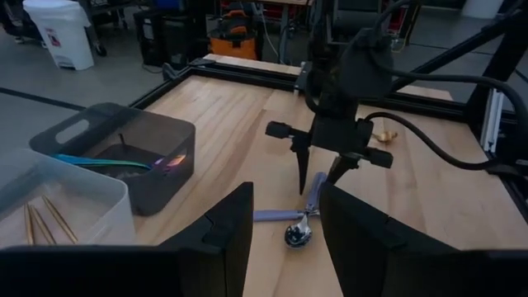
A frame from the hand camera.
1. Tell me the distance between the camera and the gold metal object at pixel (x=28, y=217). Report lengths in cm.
35.5 centimeters
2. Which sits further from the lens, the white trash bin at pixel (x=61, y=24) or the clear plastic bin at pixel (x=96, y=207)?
the white trash bin
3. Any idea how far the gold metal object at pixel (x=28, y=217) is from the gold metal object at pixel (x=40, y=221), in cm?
2.0 centimeters
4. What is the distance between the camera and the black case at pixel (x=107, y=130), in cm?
47.2 centimeters
